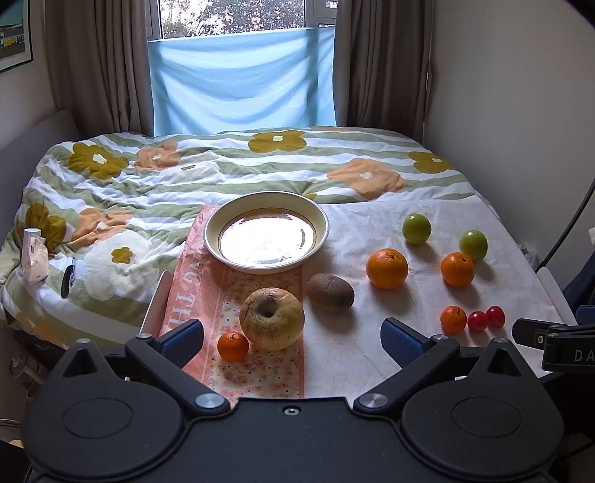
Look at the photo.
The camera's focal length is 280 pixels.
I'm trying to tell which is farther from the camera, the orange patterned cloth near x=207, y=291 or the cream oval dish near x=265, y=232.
It would be the cream oval dish.
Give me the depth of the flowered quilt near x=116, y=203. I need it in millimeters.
Roughly 917 millimeters from the viewpoint.
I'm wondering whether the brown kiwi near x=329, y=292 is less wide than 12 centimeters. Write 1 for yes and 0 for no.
1
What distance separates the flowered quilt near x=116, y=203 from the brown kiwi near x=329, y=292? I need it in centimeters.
96.7 centimeters or so.
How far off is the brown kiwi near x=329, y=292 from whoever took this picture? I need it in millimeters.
About 344 millimeters from the camera.
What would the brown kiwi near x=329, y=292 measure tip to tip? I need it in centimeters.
I'd put the brown kiwi near x=329, y=292 at 6.6 centimeters.
